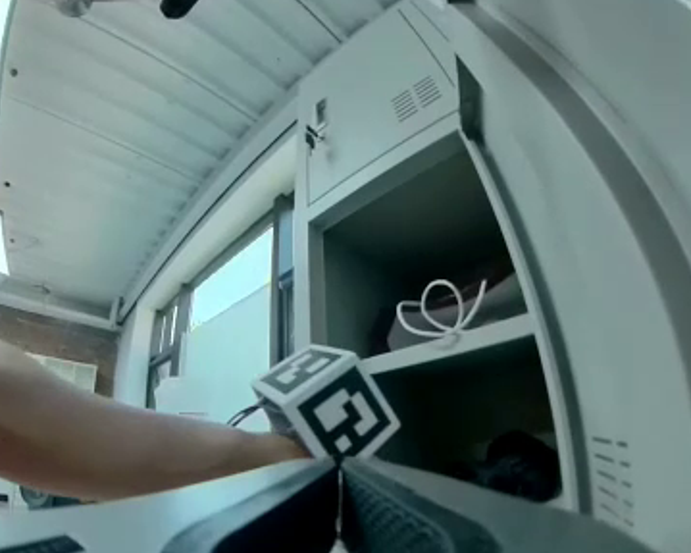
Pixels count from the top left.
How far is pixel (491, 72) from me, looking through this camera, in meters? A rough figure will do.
Around 0.16 meters

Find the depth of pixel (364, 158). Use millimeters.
Around 400 millimeters

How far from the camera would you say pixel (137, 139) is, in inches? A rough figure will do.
Around 69 inches

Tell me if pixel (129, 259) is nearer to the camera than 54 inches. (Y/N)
N

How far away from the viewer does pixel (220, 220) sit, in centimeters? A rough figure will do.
Around 216 centimeters

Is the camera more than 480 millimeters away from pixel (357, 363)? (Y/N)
N

